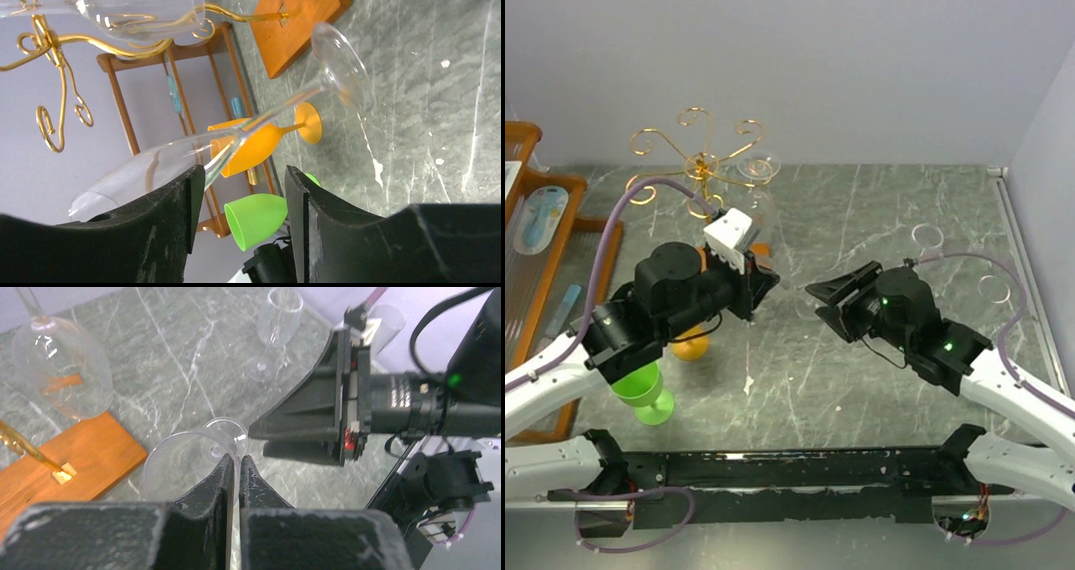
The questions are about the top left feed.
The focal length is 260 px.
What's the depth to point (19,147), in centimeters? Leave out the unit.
63.9

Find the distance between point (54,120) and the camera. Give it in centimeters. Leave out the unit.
67.0

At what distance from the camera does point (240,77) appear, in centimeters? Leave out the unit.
61.2

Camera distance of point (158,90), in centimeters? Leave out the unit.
74.3

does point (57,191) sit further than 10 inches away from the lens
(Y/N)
Y

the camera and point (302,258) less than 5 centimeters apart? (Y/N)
N

